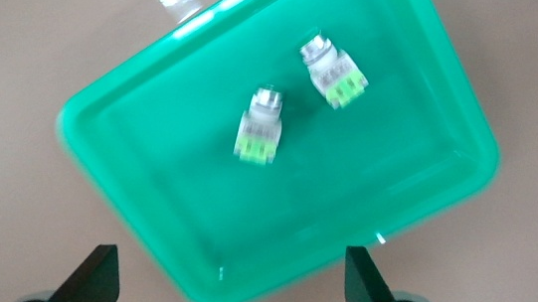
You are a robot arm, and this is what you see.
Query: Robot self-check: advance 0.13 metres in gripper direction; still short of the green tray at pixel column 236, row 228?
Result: Yes
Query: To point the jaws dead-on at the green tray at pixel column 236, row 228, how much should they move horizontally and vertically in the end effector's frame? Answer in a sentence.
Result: To line the gripper up with the green tray at pixel column 236, row 228 in its own frame, it should move 12 millimetres to the left and 82 millimetres down.
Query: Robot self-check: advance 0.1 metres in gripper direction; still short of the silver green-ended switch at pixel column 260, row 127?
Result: Yes
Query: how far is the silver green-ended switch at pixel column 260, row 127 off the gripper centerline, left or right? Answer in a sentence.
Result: To line the gripper up with the silver green-ended switch at pixel column 260, row 127, it needs to move 12 millimetres to the right.
